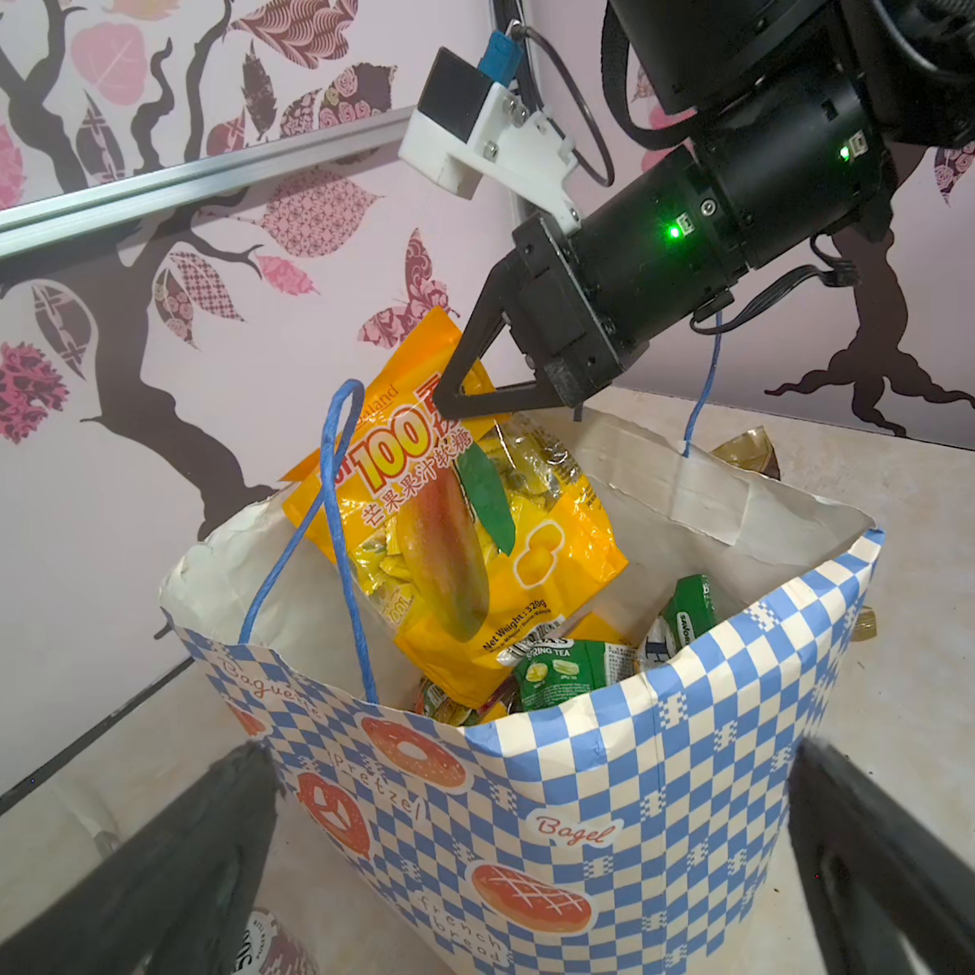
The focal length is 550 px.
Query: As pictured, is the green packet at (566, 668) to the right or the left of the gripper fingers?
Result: right
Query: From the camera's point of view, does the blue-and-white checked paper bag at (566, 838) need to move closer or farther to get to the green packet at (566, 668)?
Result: farther
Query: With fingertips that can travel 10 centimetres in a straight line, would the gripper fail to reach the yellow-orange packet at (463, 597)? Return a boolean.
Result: true
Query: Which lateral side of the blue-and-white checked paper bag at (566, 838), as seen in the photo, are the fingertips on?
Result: left
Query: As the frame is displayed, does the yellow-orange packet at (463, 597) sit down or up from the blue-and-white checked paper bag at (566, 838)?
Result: up
